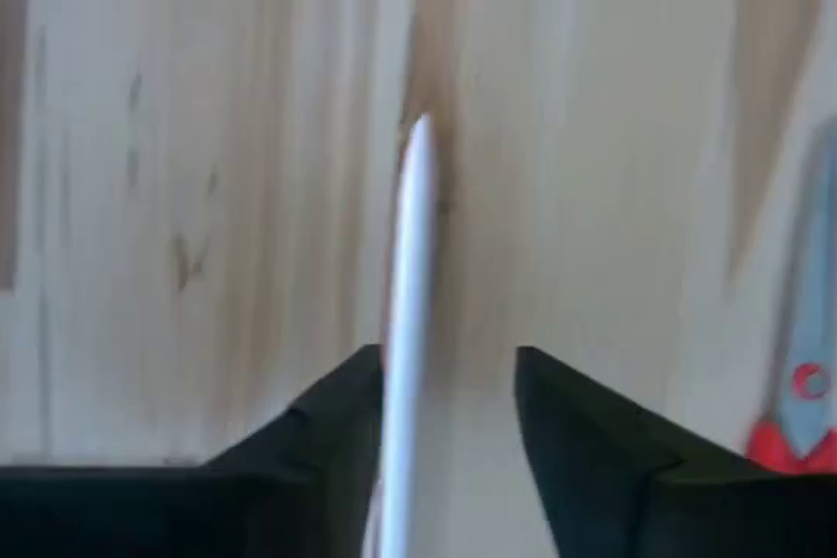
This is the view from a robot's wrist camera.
For the next grasp on the red-handled scissors, shift left or shift right?
Confirmed: right.
What advance is still needed to bring the fingertips level with the red-handled scissors (millimeters)?
Around 34 millimetres to go.
How far do you have to raise or lower the gripper, in its own frame, to point straight at the red-handled scissors (millimeters)?
I'd say 45 millimetres down.
